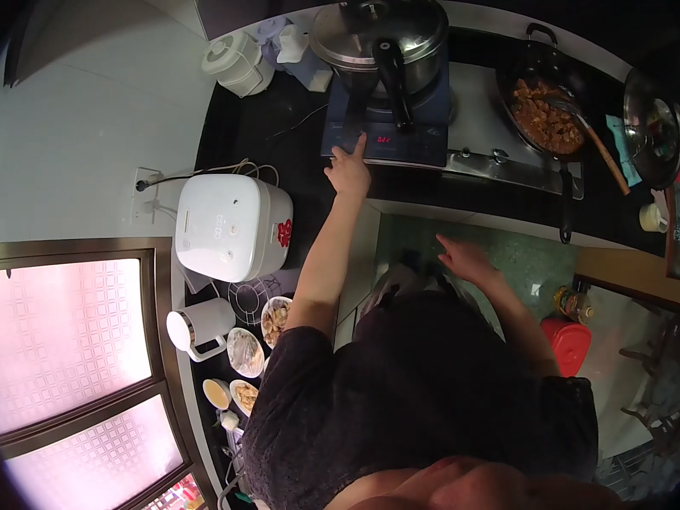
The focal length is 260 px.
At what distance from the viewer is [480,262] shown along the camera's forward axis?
43.6cm

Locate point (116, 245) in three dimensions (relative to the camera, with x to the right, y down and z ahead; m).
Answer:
(-0.721, -0.029, 0.610)

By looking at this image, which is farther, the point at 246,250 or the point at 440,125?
the point at 246,250

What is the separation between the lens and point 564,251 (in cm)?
125.6

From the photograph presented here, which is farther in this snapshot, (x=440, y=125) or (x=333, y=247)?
(x=440, y=125)

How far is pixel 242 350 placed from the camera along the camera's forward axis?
0.869 metres

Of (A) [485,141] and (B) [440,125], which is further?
(A) [485,141]

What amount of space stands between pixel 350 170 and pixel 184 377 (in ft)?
3.363

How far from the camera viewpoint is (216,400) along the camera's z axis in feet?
2.944

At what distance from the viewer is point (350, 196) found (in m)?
0.492

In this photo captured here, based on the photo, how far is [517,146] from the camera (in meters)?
0.599

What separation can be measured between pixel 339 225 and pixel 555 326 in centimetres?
151.4

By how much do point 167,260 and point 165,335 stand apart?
28.6cm

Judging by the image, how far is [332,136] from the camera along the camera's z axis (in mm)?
606

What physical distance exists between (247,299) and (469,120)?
0.903 metres

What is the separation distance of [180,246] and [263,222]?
32.3 centimetres

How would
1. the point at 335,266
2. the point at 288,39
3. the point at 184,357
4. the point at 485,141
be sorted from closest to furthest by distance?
1. the point at 335,266
2. the point at 288,39
3. the point at 485,141
4. the point at 184,357

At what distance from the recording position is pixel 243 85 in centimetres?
74.8

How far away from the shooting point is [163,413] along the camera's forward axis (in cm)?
74.3

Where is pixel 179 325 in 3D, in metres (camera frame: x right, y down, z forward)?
(-0.514, 0.224, 0.700)

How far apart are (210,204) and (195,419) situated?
0.974m

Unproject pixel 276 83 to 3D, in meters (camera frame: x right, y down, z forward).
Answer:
(-0.243, -0.642, 0.807)

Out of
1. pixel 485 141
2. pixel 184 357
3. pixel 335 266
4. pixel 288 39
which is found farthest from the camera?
pixel 184 357
